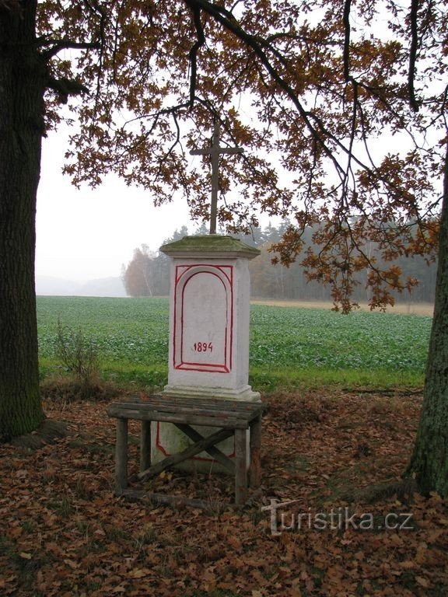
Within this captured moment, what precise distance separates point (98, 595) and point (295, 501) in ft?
7.01

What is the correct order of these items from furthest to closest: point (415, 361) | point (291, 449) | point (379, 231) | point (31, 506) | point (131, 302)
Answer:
point (131, 302) > point (415, 361) > point (379, 231) > point (291, 449) > point (31, 506)

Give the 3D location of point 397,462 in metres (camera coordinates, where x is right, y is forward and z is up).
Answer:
(1.96, 5.58, -1.85)

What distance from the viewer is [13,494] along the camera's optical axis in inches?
196

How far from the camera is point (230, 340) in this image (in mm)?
5969

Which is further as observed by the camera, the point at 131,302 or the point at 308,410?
the point at 131,302

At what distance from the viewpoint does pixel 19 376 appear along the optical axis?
20.9 ft

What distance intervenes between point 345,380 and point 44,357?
9.15m

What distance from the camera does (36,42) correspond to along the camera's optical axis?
637 centimetres

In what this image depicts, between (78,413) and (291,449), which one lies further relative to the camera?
(78,413)

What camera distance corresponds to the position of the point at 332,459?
6164 millimetres

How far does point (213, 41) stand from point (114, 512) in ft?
29.4

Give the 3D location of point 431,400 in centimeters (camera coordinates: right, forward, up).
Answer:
(190, 455, -94)

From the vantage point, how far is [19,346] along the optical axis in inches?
251

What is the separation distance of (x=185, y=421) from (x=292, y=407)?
3.87m

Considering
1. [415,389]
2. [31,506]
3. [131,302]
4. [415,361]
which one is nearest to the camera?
[31,506]

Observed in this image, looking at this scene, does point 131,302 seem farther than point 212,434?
Yes

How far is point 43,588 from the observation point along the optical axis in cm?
345

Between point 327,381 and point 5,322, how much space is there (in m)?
7.70

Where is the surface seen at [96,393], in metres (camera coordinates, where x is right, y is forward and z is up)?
(-2.56, 9.96, -1.91)

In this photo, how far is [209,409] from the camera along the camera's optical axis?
17.0 ft

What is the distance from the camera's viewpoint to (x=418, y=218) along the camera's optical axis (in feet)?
25.3

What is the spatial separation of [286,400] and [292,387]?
178 centimetres
